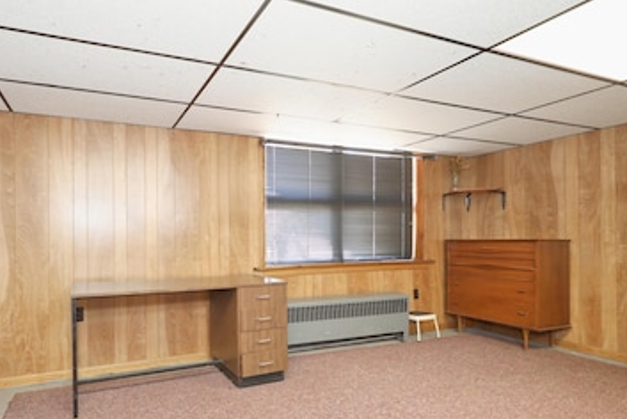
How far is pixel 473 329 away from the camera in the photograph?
5162 mm

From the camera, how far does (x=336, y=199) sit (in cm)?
446

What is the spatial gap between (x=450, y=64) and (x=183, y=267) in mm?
2531

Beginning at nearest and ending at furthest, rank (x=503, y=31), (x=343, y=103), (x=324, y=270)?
(x=503, y=31) < (x=343, y=103) < (x=324, y=270)

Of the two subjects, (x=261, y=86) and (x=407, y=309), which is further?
(x=407, y=309)

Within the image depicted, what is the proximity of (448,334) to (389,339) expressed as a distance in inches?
34.5

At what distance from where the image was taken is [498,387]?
10.6 feet

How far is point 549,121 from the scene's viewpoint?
3.94m

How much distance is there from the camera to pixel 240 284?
9.51 ft

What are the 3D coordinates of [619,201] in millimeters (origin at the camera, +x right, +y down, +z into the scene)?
(2608, -32, 4198)

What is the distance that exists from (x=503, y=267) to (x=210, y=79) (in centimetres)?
358

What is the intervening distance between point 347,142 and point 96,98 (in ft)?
8.49

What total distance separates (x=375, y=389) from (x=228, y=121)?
97.4 inches

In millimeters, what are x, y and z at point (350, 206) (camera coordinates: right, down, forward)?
(319, -7, 4563)

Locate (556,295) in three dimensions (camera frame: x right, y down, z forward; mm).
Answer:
(2261, 884, 4379)

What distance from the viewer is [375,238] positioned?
4.75m

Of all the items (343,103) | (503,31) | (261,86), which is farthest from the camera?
(343,103)

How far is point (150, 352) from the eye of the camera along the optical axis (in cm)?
311

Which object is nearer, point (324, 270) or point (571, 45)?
point (571, 45)

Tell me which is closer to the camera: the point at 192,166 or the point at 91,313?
the point at 91,313

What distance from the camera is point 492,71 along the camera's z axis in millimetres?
2718

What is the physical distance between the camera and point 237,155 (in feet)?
12.3

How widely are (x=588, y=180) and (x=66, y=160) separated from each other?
4795mm
